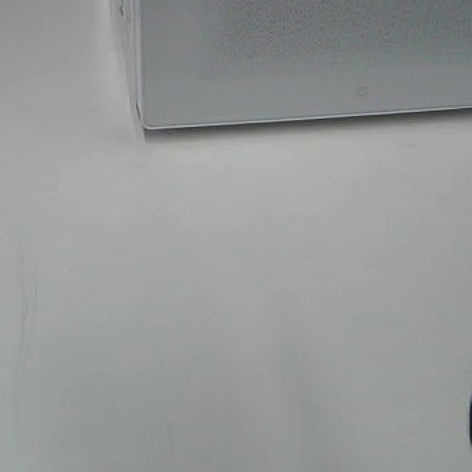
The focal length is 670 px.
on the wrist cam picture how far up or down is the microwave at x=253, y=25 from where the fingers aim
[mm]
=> Nudge it 38 millimeters up.
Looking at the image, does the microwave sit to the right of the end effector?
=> Yes
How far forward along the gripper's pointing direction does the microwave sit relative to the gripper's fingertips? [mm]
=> 377 millimeters more.
